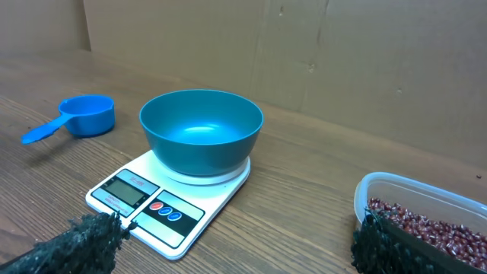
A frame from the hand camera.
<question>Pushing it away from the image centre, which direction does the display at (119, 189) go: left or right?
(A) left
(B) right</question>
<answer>A</answer>
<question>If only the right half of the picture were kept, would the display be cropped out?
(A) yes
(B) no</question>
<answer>A</answer>
